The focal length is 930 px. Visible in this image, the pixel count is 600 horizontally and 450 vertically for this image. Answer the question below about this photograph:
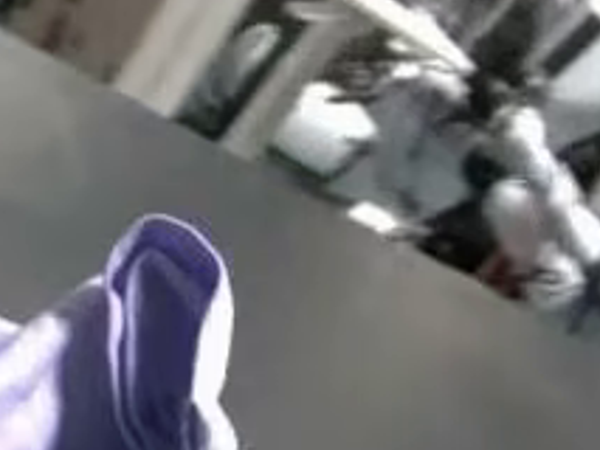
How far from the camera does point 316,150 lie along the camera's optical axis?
3.117 meters

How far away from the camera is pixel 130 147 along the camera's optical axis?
0.576 meters

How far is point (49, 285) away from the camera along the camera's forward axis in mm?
415

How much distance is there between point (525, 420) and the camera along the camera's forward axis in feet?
2.191

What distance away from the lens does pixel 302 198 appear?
2.302 ft

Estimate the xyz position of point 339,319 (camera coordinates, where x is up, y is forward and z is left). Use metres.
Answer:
(-0.060, 0.590, -0.022)

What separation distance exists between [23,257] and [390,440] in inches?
9.06

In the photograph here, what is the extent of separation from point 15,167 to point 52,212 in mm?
34

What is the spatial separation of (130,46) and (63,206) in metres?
0.954

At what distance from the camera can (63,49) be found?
164.9 cm

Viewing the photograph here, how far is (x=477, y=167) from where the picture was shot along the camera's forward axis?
2.357 metres

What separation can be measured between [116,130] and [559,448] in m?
0.376

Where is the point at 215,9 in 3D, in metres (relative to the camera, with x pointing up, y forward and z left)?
(0.309, 1.359, 0.128)

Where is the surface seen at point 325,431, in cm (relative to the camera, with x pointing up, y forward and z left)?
(-10.7, 48.0, -1.2)

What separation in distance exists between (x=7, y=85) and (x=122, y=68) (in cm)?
86.6

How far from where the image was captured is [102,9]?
5.046 feet

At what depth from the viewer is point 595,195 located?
6.845 feet
